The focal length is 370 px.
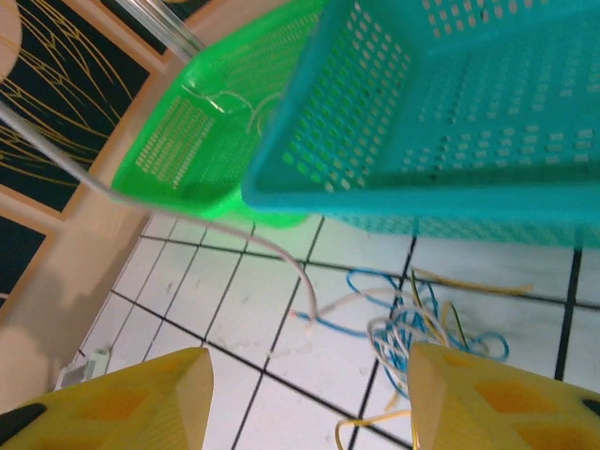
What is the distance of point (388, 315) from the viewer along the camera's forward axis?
25.9 cm

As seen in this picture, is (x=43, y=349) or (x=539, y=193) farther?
(x=43, y=349)

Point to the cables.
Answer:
[422,319]

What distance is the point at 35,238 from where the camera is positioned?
0.59m

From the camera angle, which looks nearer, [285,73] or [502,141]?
[502,141]

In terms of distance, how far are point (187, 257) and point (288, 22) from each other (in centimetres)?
31.0

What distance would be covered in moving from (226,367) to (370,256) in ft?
0.56

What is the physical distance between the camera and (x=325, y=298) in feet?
1.00

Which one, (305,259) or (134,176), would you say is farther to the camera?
(134,176)

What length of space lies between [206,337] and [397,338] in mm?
217

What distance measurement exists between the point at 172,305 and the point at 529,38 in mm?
451

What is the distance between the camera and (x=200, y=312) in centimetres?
41.1

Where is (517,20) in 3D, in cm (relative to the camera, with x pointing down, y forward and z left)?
(-16.8, 29.5, -17.6)

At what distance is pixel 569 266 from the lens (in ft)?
0.66

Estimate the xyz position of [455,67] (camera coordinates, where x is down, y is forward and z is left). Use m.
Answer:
(-0.143, 0.327, -0.138)

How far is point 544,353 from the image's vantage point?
19.1 cm

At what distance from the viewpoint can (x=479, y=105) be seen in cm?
29.0

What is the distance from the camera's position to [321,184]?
287mm
